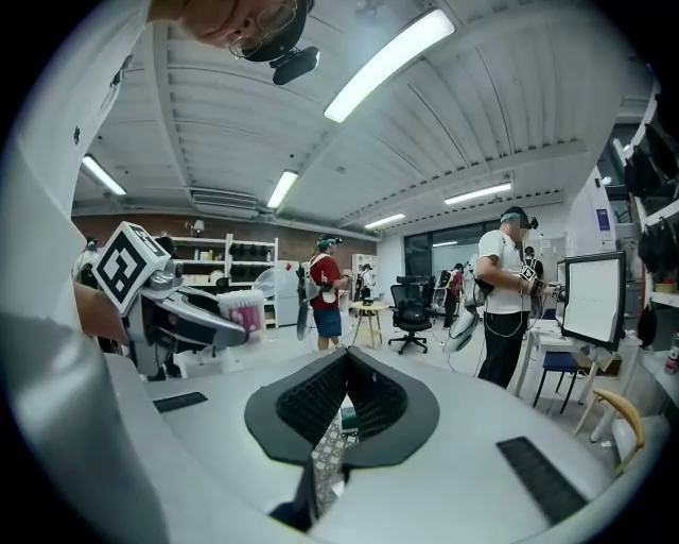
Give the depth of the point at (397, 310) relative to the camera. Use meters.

It's roughly 2.377 meters from the lens.

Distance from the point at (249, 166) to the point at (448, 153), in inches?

Around 119.6 inches.

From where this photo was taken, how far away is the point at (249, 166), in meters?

Close to 2.100 meters.

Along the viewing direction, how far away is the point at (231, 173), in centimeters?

Roughly 218.6 centimeters.

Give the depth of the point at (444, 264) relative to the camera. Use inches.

The camera is 171.8 inches from the point at (444, 264).

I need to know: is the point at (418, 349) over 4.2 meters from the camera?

No

